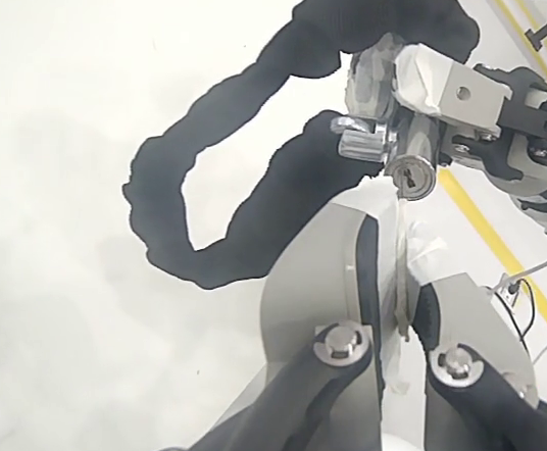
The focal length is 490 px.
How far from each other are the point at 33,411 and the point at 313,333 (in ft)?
1.083

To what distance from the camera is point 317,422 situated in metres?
0.081

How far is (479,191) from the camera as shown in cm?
186.3

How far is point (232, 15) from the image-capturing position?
23.82 inches

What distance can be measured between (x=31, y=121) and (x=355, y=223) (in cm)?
39.9

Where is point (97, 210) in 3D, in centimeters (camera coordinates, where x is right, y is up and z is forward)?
(-13.9, 1.2, 44.1)

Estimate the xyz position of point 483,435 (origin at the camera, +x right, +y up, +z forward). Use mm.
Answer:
(33, -34, 72)

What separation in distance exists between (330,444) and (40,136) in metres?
0.419

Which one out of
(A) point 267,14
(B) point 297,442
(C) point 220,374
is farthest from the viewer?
(A) point 267,14

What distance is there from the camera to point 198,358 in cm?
43.6

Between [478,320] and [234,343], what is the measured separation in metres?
0.381

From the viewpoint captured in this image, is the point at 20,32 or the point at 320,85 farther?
the point at 320,85

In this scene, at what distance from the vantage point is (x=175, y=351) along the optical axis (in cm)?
43.0

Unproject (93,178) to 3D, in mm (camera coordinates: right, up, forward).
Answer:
(-145, 39, 450)

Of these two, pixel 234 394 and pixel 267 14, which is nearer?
pixel 234 394

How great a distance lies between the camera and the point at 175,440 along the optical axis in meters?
0.404

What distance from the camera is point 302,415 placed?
3.14 inches

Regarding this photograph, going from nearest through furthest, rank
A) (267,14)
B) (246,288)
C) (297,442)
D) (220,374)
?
1. (297,442)
2. (220,374)
3. (246,288)
4. (267,14)

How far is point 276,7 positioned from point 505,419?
66.4 centimetres

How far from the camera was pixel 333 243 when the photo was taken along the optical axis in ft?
0.353

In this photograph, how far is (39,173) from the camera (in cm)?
42.8

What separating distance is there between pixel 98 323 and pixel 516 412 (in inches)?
14.93

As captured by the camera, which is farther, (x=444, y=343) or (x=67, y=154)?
(x=67, y=154)
